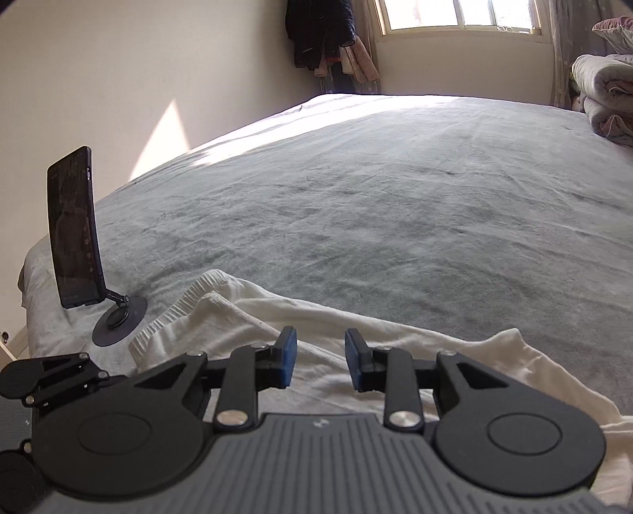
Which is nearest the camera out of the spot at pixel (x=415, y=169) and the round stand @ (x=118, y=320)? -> the round stand @ (x=118, y=320)
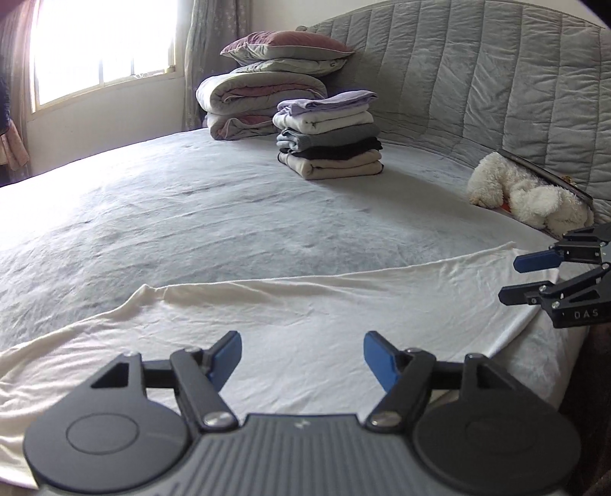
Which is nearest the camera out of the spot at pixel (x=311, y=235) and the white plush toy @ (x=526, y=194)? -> the spot at pixel (x=311, y=235)
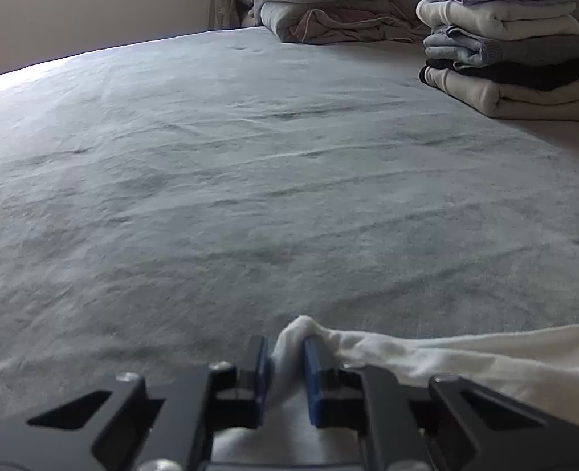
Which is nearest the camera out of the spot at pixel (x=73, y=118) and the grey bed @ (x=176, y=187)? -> the grey bed @ (x=176, y=187)
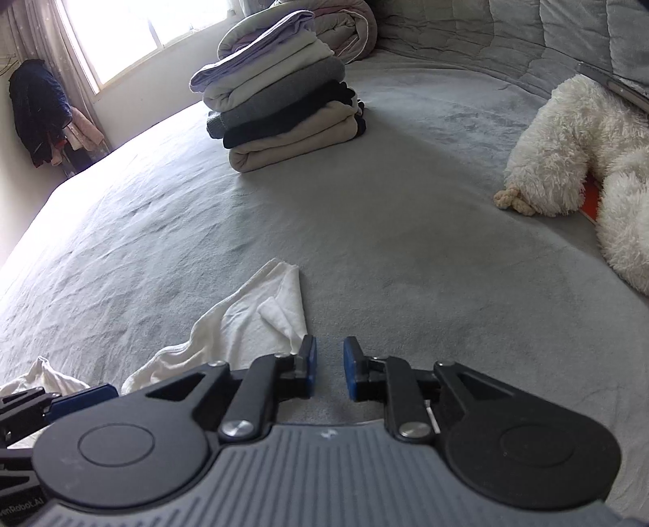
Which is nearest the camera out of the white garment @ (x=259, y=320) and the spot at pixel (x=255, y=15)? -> the white garment @ (x=259, y=320)
